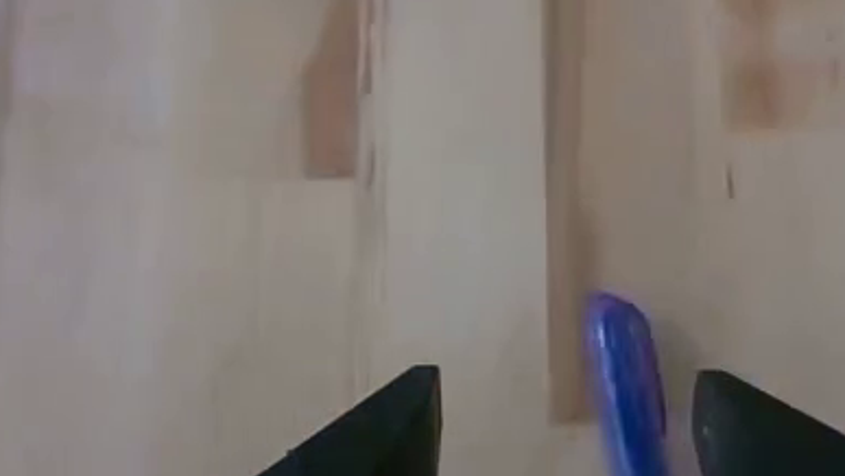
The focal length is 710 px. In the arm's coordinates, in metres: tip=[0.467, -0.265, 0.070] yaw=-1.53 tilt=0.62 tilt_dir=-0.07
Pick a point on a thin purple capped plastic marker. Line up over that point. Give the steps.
Thin purple capped plastic marker: at (632, 439)
Where the gripper would land: (548, 427)
Offset right in the picture ≈ 0.017 m
Offset up in the picture ≈ -0.003 m
Picture right, in the arm's axes = (cos(yaw), sin(yaw)) = (cos(-1.53), sin(-1.53)) = (0.041, -0.999)
Picture up, in the arm's axes = (-sin(yaw), cos(yaw)) = (0.999, 0.041)
Move = offset right · picture right + offset up · picture up = 0.017 · (0.041, -0.999) + (-0.003) · (0.999, 0.041) = (-0.002, -0.017) m
New position = tip + move = (0.467, -0.265) + (-0.002, -0.017) = (0.465, -0.282) m
Distance to move = √((-0.002)² + (-0.017)²) = 0.017 m
Already lined up (within 0.02 m)? 0.017 < 0.02, so yes
